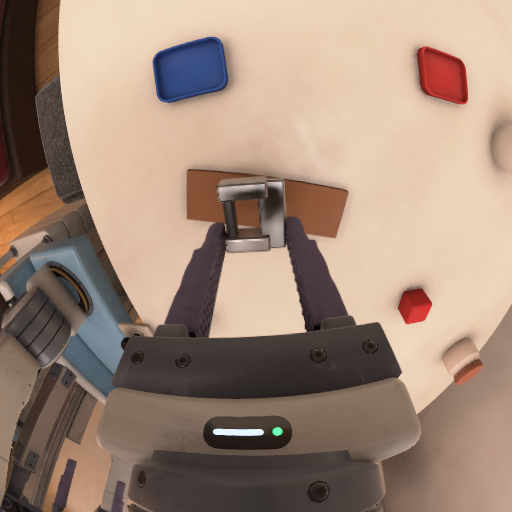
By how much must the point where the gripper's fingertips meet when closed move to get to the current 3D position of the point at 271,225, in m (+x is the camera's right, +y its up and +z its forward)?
(0.011, 0.001, -0.015)

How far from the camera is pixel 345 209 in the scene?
20.9 centimetres

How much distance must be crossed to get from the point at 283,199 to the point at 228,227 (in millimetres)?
41

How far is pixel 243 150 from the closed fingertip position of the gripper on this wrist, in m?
0.076

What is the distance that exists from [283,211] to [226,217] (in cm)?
3.8

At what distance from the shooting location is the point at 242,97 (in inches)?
6.30

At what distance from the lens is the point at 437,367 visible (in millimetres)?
389

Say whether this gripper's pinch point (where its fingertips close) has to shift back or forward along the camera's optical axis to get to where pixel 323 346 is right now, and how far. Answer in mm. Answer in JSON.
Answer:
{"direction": "back", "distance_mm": 110}

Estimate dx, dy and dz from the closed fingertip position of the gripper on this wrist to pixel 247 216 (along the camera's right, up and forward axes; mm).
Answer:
(-7, 18, 45)

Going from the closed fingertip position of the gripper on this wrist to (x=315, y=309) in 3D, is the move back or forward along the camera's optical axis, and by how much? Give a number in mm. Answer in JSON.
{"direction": "back", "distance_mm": 84}

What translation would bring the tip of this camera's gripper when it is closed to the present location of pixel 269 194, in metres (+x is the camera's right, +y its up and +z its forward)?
(0.009, 0.019, -0.027)

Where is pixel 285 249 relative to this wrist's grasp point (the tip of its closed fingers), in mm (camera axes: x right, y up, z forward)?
(31, -13, 70)

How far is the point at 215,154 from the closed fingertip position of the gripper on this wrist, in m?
0.083

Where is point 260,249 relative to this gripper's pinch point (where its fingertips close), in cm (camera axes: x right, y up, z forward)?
(0.4, -1.5, -0.9)

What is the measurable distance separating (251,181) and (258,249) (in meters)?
0.047

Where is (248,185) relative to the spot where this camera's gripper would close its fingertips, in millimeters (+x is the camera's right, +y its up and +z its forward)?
(-4, 23, -33)

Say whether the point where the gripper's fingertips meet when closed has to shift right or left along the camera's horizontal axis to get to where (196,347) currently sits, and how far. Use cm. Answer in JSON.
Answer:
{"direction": "left", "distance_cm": 1.7}

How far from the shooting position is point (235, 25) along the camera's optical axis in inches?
4.79

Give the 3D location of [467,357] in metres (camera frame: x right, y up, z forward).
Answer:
(0.432, -0.207, 0.289)

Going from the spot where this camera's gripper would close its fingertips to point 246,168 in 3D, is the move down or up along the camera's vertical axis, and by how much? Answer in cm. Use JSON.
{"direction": "up", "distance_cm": 5.9}
